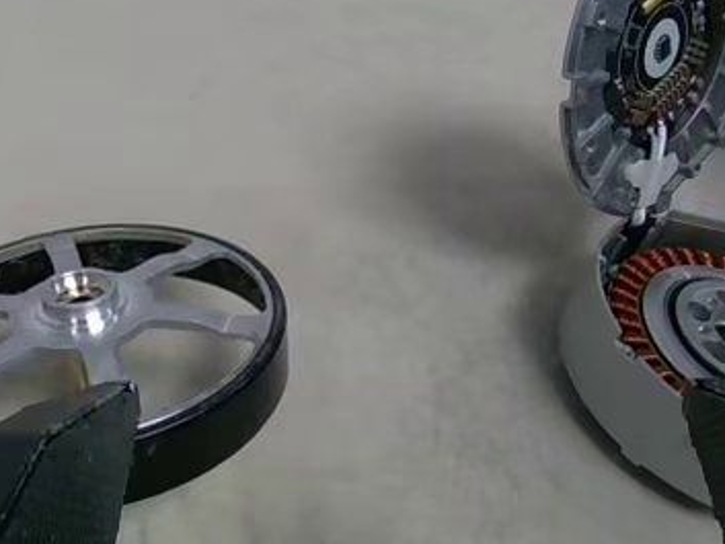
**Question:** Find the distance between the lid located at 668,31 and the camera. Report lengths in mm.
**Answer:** 214 millimetres

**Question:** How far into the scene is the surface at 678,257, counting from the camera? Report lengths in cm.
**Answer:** 23.6 centimetres

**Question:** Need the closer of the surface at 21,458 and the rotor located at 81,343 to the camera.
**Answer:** the surface at 21,458

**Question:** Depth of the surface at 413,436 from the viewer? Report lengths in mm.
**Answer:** 185 millimetres

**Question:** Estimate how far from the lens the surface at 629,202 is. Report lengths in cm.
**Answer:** 22.1 centimetres

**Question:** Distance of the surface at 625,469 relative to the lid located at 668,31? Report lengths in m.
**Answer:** 0.110 metres

